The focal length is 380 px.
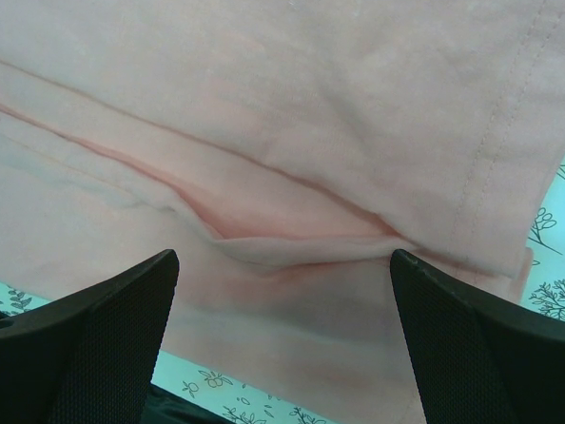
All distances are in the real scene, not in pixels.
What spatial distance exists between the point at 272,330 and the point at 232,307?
0.91 inches

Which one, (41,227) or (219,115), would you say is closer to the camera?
(219,115)

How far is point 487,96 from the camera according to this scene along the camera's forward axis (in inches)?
5.44

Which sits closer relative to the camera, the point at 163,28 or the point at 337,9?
the point at 337,9

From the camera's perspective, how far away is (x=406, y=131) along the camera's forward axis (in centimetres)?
14.9

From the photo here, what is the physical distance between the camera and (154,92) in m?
0.174

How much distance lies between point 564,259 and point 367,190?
81 mm

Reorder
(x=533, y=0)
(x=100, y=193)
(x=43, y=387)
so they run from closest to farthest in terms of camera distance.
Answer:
1. (x=43, y=387)
2. (x=533, y=0)
3. (x=100, y=193)

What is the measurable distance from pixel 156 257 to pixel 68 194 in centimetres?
9.9

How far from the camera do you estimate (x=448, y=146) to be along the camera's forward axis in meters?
0.146

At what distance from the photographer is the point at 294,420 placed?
7.64 inches

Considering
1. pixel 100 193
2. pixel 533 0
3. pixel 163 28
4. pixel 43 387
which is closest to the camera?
pixel 43 387

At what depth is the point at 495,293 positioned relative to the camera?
0.503ft

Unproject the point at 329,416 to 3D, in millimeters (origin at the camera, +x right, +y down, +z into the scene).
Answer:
(24, 104, 188)

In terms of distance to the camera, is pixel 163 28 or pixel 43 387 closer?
pixel 43 387

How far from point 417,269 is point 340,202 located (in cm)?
5.1

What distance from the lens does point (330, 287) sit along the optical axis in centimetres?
17.2

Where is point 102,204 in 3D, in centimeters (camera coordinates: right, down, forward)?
(-9.4, -0.4, 19.6)

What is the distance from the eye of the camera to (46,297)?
0.222 m

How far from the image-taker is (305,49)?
0.152 metres

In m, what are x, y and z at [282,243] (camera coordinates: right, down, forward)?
(0.000, 0.015, 0.174)

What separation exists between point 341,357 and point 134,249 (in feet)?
0.390

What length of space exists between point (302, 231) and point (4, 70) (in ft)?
0.578
